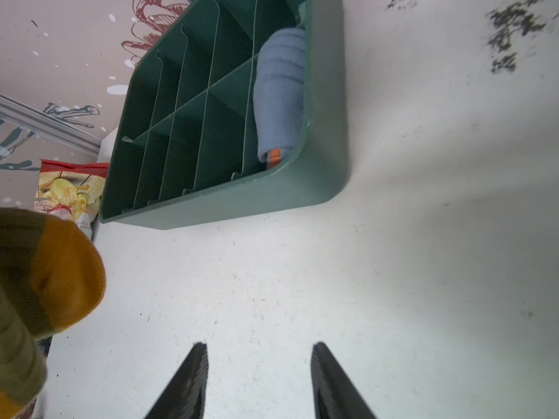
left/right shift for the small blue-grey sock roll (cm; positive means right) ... 1.6
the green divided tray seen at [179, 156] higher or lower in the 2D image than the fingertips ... higher
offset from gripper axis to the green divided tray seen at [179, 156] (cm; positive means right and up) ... -8.3, 2.1
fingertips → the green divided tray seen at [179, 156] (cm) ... 21.8
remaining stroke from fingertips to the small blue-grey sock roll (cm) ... 12.3
